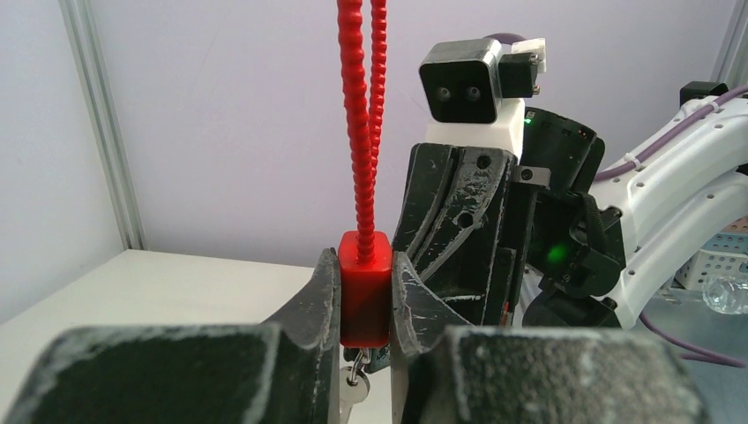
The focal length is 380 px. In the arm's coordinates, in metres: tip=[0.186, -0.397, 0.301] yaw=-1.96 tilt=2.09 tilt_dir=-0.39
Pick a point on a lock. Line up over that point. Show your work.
Lock: pixel (364, 278)
Where the gripper would land: below the picture
Gap right in the picture ≈ -0.001 m
Gap up in the picture ≈ -0.029 m, ignoring height (the point only appears above the landing spot because of the viewpoint)
Picture right, in the arm's axes = (cos(yaw), sin(yaw)) = (cos(-1.96), sin(-1.96)) = (-0.379, -0.925)
Picture up, in the arm's axes = (-sin(yaw), cos(yaw)) = (0.925, -0.379)
Move = gap right * picture right + gap up * picture up = -0.001 * (-0.379, -0.925) + (-0.029) * (0.925, -0.379) = (-0.026, 0.012) m
Target = tip + move = (0.186, -0.397) + (-0.026, 0.012) = (0.160, -0.385) m
Length of the move = sqrt((-0.026)^2 + 0.012^2) = 0.029 m
Lined up to begin with (within 0.02 m)? 0.029 >= 0.02, so no
